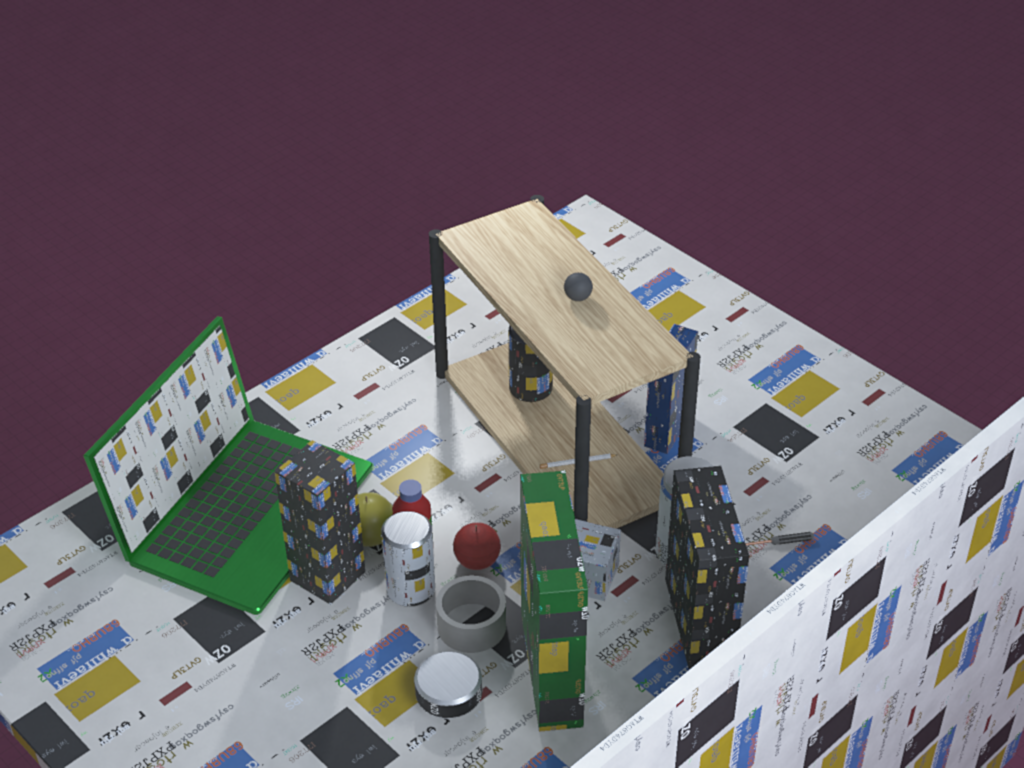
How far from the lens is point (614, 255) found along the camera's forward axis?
9.313 feet

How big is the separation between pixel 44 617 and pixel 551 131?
7.527 ft

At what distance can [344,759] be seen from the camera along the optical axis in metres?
2.095

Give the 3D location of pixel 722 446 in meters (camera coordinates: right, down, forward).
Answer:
(0.309, 0.092, 2.499)

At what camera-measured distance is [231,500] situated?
7.901 ft

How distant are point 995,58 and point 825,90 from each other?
19.26 inches

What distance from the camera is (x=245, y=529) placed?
93.17 inches

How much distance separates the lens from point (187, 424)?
2.387 m

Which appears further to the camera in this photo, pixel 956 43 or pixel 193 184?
pixel 956 43

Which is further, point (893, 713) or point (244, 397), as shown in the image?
point (244, 397)

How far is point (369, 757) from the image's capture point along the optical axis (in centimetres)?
209.7

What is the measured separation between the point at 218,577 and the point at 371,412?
1.264 ft

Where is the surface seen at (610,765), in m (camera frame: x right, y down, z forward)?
(0.098, 0.378, 1.689)

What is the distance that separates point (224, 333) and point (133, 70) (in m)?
2.242

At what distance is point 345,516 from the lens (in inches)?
87.25

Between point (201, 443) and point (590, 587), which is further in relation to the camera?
point (201, 443)

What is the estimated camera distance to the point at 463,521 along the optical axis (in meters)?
2.391

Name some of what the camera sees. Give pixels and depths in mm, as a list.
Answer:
- can (408, 558): 2207 mm
